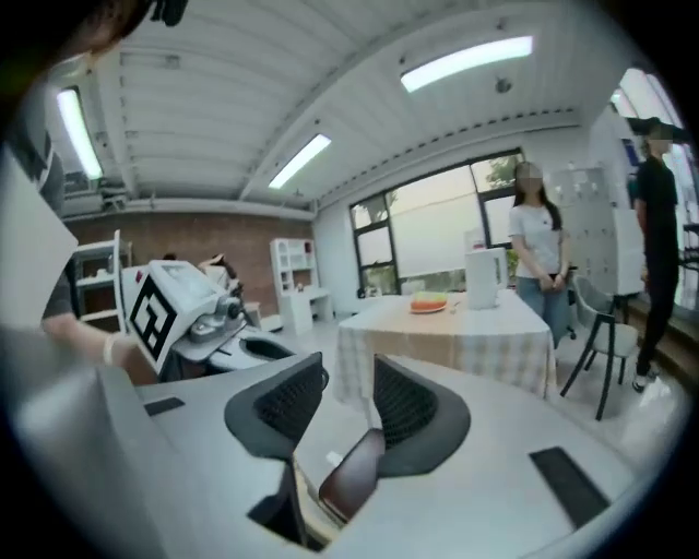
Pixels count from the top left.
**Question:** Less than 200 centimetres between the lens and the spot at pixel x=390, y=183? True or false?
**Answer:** False

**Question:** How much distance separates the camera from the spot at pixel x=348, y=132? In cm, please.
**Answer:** ~184.1 centimetres

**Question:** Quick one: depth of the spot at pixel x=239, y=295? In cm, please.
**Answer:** ~206.2 centimetres

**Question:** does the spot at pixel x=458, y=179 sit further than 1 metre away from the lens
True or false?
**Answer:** True

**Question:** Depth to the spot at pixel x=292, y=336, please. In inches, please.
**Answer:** ~114.2 inches

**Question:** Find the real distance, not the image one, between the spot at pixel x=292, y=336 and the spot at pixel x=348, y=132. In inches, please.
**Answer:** ~136.3 inches

